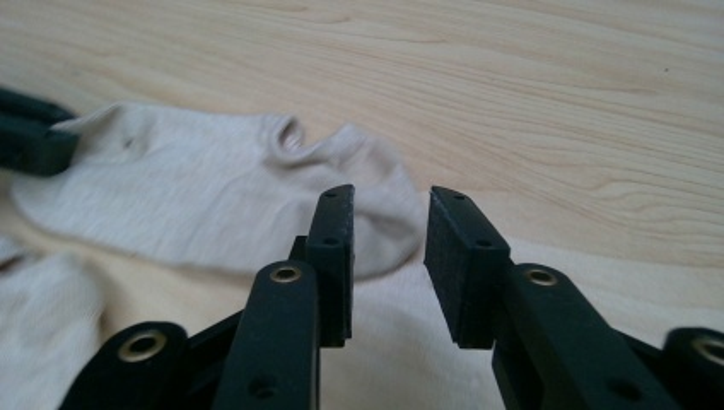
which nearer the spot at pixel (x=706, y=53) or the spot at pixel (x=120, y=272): spot at pixel (x=120, y=272)
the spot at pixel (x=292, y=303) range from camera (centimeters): 6
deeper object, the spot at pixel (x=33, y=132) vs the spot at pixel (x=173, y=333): spot at pixel (x=33, y=132)
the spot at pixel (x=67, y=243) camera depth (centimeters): 15
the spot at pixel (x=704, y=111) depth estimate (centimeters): 19
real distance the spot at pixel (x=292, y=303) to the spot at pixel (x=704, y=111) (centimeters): 23
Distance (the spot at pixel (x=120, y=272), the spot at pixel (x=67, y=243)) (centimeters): 3
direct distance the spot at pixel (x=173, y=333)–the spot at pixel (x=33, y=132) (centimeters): 16
